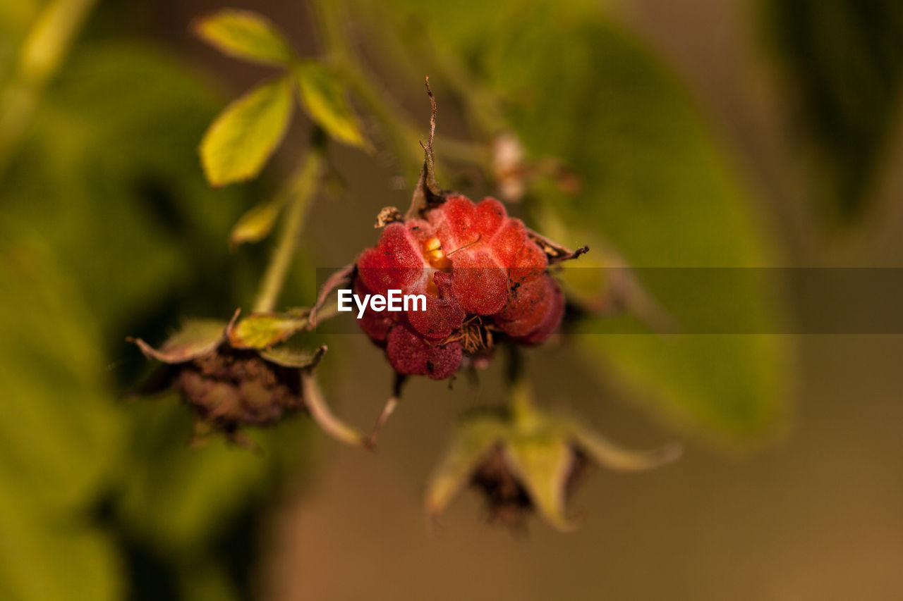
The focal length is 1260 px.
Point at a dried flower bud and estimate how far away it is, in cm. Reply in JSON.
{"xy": [528, 463], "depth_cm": 11.3}
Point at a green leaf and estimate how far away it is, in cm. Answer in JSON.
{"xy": [642, 208], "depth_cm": 14.2}
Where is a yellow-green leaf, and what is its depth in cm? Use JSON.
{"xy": [247, 134], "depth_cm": 9.8}
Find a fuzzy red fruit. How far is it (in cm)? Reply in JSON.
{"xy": [458, 286], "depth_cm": 7.9}
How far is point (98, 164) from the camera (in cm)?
14.1
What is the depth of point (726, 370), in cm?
14.7
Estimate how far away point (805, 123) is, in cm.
16.4
